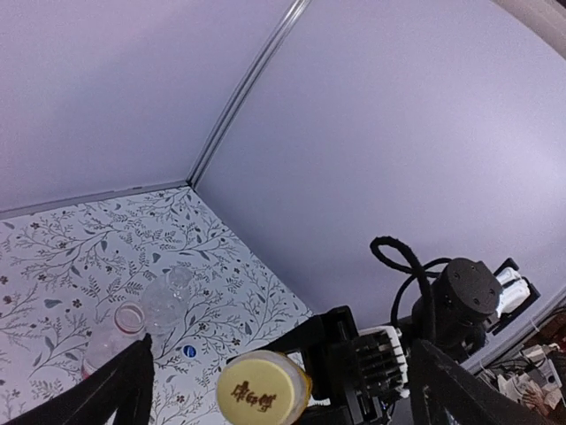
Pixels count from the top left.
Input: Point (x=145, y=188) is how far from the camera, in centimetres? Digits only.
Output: 77.1
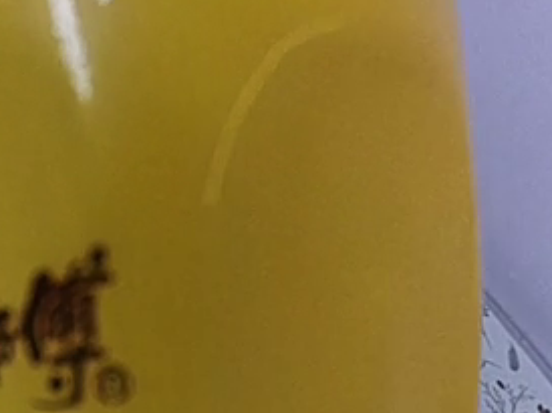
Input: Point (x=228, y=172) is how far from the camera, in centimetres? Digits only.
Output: 4.8
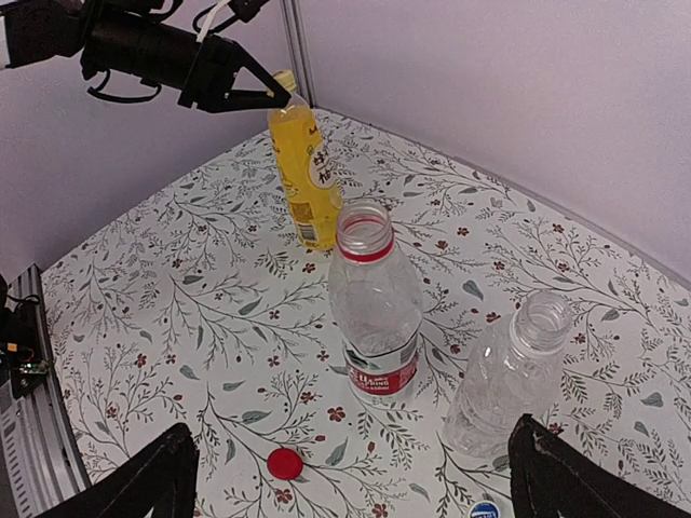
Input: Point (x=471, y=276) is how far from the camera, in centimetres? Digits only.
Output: 43.1
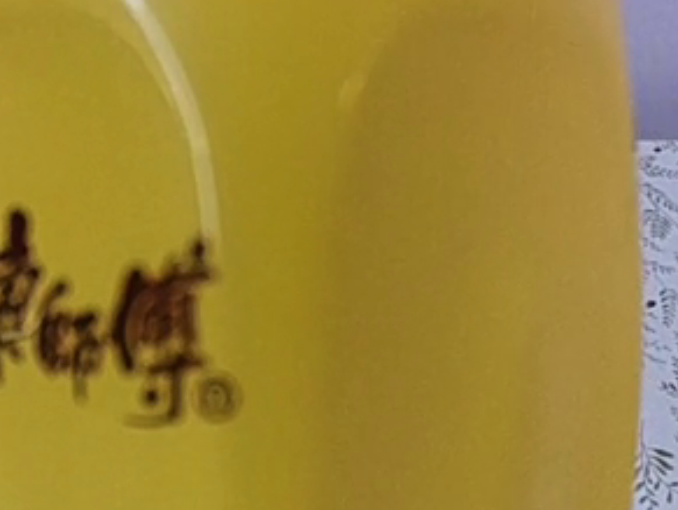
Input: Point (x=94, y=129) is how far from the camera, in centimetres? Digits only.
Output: 4.7
